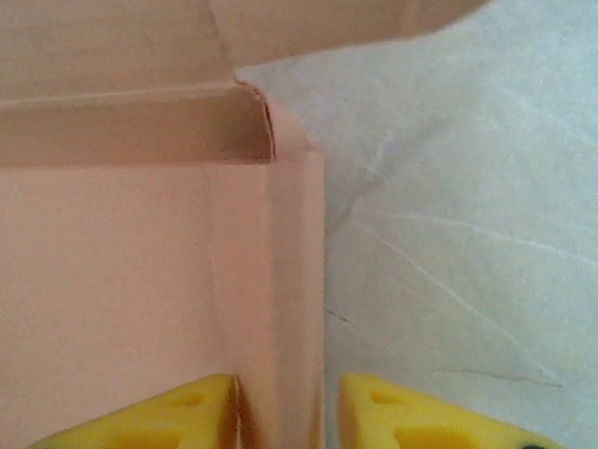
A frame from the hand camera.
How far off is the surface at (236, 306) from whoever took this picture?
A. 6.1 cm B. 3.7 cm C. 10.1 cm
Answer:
C. 10.1 cm
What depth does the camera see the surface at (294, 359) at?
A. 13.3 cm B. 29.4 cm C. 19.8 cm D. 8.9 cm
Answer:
D. 8.9 cm
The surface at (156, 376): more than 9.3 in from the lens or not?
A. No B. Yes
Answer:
A. No
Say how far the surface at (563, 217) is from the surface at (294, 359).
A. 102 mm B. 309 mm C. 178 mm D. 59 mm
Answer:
D. 59 mm
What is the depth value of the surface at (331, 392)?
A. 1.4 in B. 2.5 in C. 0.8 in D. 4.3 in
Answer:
D. 4.3 in
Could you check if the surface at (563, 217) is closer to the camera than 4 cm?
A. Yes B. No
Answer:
B. No
